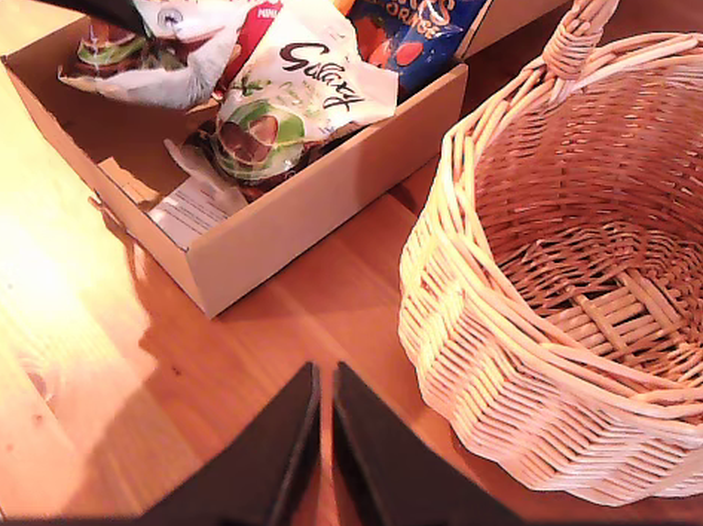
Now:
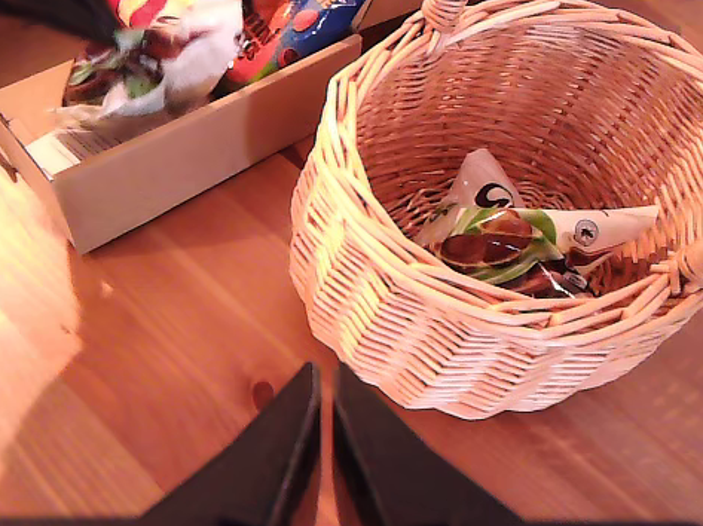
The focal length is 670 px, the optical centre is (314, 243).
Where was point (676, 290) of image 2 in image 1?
out of view
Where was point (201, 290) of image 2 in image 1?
[308, 337]
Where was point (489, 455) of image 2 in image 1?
out of view
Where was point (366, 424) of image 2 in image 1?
on the gripper
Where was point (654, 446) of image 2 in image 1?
out of view
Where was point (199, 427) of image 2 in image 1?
hidden
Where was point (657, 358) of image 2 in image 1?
out of view
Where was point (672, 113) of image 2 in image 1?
out of view
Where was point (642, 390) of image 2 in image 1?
out of view
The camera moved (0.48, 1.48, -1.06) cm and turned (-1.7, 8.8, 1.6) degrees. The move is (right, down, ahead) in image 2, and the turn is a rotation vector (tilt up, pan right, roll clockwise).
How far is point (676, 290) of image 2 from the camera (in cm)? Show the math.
Match in image 1: out of view, so can't triangulate
Depth by eye ≈ 25.7 cm
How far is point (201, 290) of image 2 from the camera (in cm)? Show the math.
Match in image 1: (308, 337)
Lens distortion: small
Corrected for the turn = (308, 337) rotated by (1.7, -8.8, -1.6) degrees = (207, 319)
Disparity in y = 319 - 290 = 29 px
Pixels from centre = 319 - 243 = 76 px
Depth = (focal length · move down - pixels from centre · move ahead) / disparity = (670 · 1.48 - 76 · (-1.06)) / 29 = (991.6 - (-80.56)) / 29 = 1072.16 / 29 = 37.0 cm
